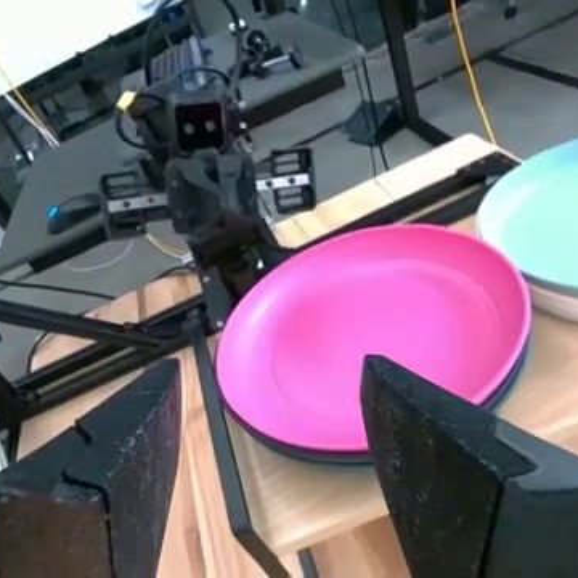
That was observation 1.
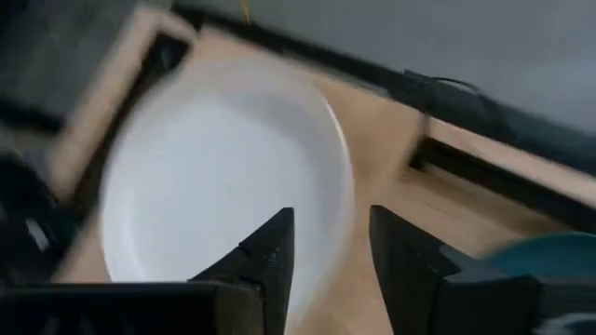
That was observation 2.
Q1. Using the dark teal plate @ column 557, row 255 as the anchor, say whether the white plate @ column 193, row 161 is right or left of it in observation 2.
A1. Left

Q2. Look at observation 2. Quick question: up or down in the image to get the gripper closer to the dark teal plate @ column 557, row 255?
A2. Down

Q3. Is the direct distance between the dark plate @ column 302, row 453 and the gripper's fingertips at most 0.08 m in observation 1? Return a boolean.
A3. False

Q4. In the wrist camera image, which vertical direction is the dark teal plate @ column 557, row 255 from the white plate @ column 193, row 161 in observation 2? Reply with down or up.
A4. Down

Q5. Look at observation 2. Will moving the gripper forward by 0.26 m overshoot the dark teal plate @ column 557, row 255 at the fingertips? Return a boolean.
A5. True

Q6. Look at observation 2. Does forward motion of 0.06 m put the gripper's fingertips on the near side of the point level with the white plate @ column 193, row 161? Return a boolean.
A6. True

